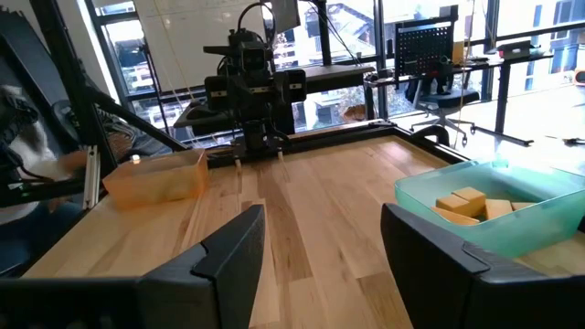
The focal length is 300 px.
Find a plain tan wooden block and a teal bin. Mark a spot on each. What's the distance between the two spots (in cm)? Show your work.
Plain tan wooden block: pixel (452, 202), depth ~ 38.5 cm
Teal bin: pixel (537, 227), depth ~ 30.9 cm
Offset across the image ~ 5.4 cm
Depth offset = 38.5 - 30.9 = 7.6 cm
Distance = sqrt(offset across the image**2 + depth offset**2) = sqrt(5.4**2 + 7.6**2) = 9.3 cm
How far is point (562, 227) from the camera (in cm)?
32.4
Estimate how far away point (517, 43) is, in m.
2.514
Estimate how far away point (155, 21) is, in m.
2.812
